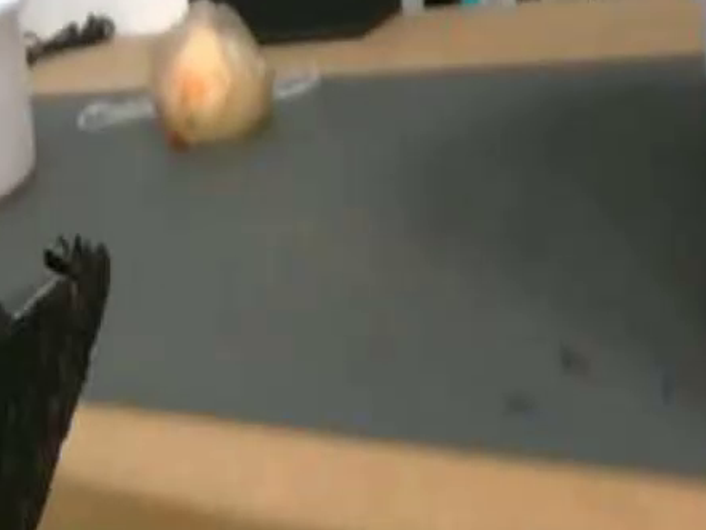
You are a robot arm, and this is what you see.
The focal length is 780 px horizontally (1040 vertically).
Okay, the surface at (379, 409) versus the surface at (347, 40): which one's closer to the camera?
the surface at (379, 409)

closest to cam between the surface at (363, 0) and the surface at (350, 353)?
The surface at (350, 353) is in front.

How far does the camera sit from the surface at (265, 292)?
I'd estimate 38 centimetres.

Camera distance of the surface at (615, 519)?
About 23 centimetres.

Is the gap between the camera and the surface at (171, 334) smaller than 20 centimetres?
No

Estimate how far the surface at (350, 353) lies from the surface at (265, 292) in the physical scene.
Estimated: 7 centimetres.

